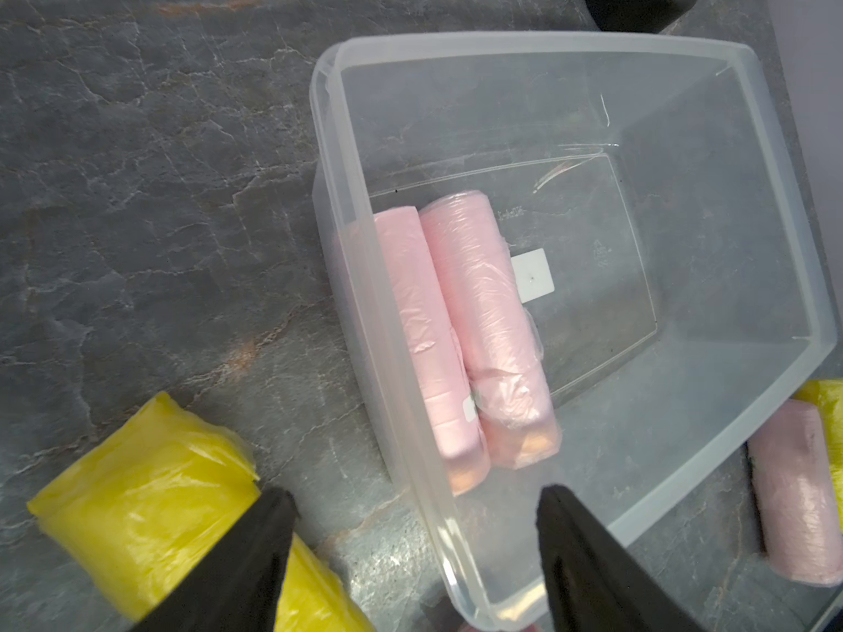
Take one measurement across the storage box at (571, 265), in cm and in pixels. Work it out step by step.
Real size ~ 19.7 cm
Opposite edges: (505, 33), (647, 527)
Size in the image = sqrt((647 - 505)**2 + (527 - 33)**2) = 514 px
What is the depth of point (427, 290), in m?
0.176
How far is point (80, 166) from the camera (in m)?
0.165
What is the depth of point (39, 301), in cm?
15.4
